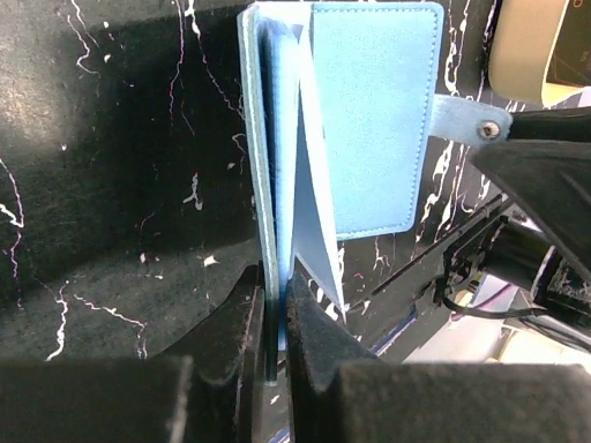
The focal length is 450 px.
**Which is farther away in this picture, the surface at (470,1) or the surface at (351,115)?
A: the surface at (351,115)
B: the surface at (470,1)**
B

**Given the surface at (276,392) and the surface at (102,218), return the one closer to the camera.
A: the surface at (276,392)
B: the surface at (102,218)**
B

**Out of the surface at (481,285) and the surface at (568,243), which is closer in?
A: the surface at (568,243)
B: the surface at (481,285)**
A

